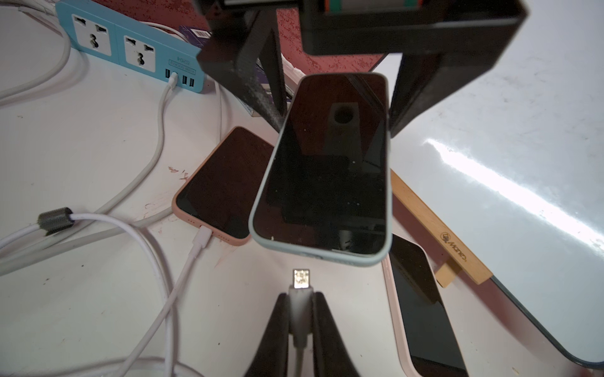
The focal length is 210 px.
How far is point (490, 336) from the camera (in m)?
0.256
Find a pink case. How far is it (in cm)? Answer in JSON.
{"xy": [233, 241], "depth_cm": 18.6}
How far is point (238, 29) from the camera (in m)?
0.098
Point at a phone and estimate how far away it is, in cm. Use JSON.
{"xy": [321, 210], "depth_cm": 10.7}
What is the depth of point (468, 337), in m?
0.239
